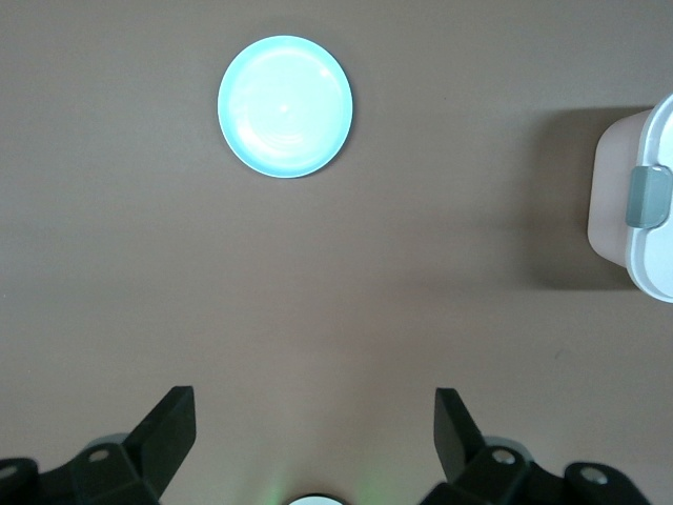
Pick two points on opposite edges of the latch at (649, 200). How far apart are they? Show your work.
Real span ≈ 6.5 cm
Edge pixels: (645, 229), (654, 166)
Span in pixels = √((654 - 645)² + (229 - 166)²) = 64 px
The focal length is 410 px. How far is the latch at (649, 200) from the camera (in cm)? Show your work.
Depth = focal length · real span / span in pixels = 410 · 6.5 / 64 = 41.6 cm
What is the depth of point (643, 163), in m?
0.425
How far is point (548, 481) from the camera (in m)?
0.101
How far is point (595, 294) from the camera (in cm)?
60.3
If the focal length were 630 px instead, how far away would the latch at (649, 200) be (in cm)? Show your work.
Depth = focal length · real span / span in pixels = 630 · 6.5 / 64 = 64.0 cm
